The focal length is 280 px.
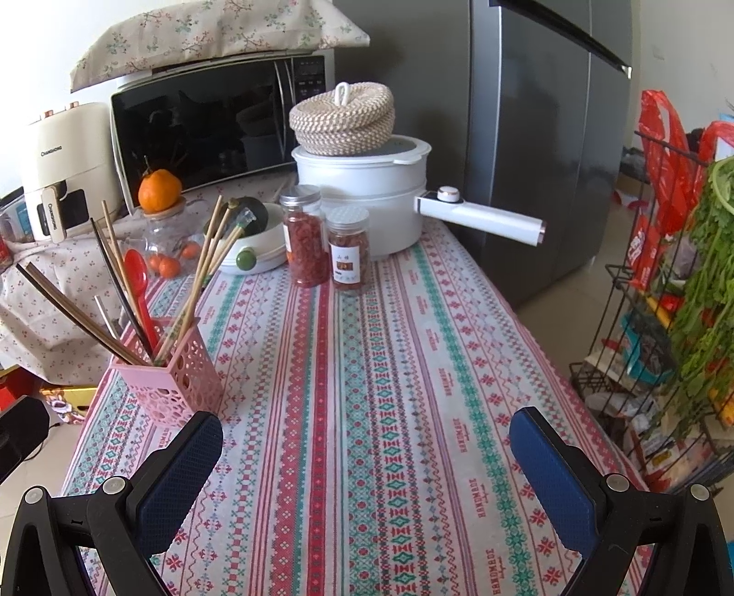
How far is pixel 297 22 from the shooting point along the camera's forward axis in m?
0.489

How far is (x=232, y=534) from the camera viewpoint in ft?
0.735

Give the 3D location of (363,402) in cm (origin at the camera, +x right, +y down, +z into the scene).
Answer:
(-0.5, 10.1, 34.8)

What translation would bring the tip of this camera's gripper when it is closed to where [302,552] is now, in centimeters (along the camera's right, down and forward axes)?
(-5.5, 16.2, 8.7)

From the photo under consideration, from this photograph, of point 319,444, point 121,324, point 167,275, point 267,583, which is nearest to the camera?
point 267,583

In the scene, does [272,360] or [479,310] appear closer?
[272,360]

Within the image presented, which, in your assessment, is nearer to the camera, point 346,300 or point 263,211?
point 346,300

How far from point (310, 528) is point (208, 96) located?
2.342ft

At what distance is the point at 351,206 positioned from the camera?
0.471m

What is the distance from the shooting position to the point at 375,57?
2.288ft

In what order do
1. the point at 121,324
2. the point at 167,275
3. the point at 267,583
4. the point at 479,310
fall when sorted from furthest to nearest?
the point at 121,324 → the point at 167,275 → the point at 479,310 → the point at 267,583

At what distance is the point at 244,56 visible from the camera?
0.499 m

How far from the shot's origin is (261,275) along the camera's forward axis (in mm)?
556

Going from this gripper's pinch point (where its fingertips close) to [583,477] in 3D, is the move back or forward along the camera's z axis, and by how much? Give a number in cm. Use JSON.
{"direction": "back", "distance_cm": 6.4}

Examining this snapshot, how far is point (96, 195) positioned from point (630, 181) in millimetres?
3136

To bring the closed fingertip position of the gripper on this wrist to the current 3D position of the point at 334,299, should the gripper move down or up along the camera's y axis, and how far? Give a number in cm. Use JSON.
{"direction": "up", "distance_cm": 4.9}

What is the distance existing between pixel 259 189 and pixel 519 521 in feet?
2.539

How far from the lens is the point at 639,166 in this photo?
5.902 ft

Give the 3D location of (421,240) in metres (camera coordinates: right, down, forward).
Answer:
(0.104, -0.130, 0.643)

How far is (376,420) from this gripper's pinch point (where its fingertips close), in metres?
0.215

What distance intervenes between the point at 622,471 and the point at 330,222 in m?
0.464

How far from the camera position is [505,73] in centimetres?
47.9

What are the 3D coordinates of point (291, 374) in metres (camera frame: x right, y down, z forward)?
(-0.091, 0.078, 0.384)

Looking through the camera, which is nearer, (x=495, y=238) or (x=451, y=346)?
(x=451, y=346)

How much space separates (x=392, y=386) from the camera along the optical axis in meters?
0.366

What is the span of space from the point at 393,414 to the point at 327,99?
513 millimetres

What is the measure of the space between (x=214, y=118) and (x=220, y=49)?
150 millimetres
